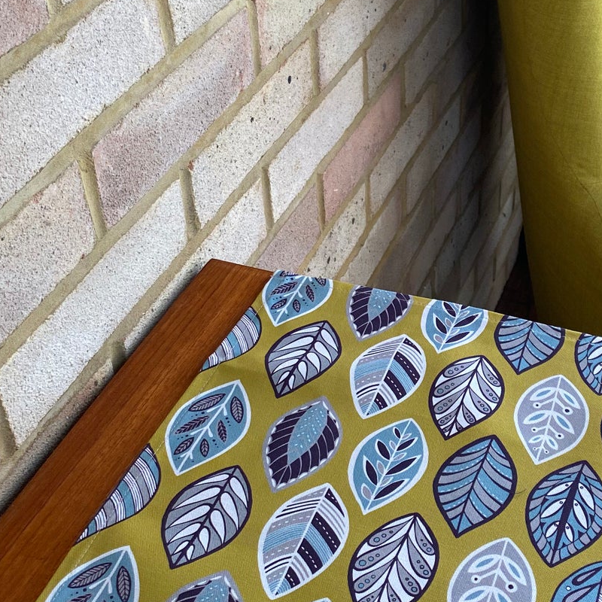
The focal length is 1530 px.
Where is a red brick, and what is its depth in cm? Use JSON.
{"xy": [173, 118], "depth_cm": 118.2}
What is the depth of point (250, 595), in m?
1.032
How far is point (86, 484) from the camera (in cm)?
109.6
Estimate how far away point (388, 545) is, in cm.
106.1
